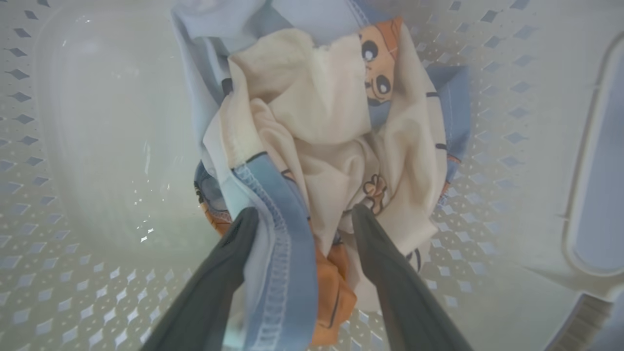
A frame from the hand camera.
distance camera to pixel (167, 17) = 14.3 cm.
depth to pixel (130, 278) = 15.3 cm.
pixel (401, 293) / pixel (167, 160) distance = 16.6 cm.
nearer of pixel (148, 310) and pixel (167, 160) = Pixel (148, 310).
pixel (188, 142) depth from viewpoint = 16.7 cm.
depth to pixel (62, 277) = 13.6 cm.
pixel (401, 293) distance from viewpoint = 6.4 cm.
